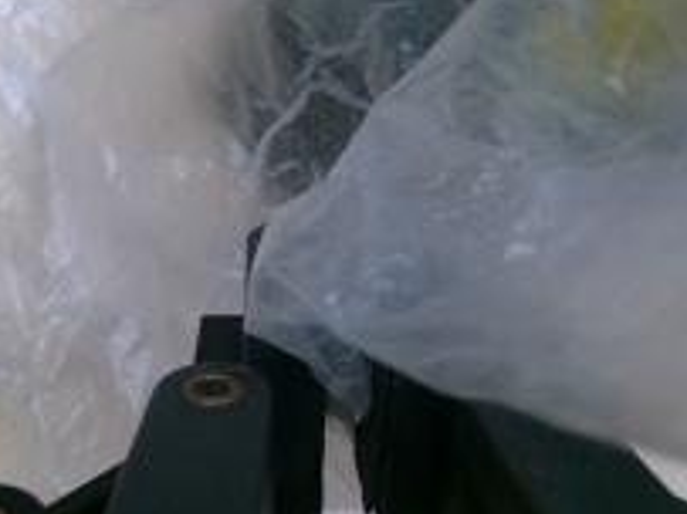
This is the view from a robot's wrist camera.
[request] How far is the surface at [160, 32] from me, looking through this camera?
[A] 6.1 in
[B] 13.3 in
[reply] A
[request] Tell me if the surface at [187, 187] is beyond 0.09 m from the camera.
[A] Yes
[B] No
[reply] A
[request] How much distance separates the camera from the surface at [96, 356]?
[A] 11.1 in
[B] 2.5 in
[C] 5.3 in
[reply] C
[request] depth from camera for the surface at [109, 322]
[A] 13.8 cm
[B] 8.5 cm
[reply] A
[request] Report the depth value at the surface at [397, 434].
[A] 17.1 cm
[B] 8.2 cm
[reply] B
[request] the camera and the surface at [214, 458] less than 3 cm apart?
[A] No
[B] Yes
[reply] A
